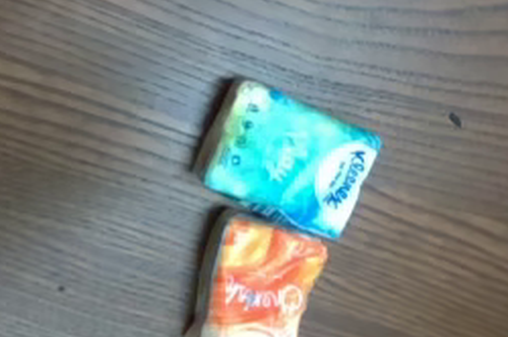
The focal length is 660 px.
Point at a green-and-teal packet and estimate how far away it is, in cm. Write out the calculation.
Location: (285, 159)
Edge pixels: (213, 128), (358, 192)
Size in the image = √((358 − 213)² + (192 − 128)²) = 158 px
Physical size ≈ 7.5 cm
Distance from the camera = focal length × physical size / size in the image = 660 × 7.5 / 158 = 31.3 cm
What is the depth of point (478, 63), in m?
0.34
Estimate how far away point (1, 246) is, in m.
0.31
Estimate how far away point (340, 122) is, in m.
0.30
